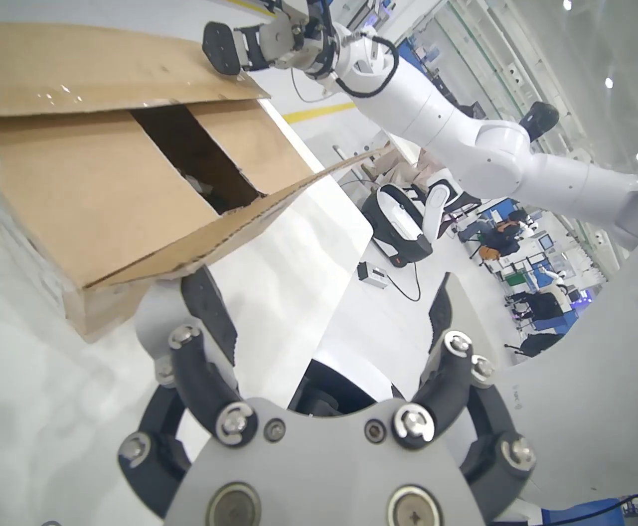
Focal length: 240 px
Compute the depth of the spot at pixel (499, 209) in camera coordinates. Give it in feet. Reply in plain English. 15 feet.
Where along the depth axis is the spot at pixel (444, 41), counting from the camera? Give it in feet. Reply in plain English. Maybe 20 feet.
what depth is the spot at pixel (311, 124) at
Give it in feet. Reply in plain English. The depth is 8 feet.
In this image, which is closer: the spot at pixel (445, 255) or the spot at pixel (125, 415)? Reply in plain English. The spot at pixel (125, 415).
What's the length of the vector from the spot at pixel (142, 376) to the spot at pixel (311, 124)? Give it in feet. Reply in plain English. That's roughly 9 feet.
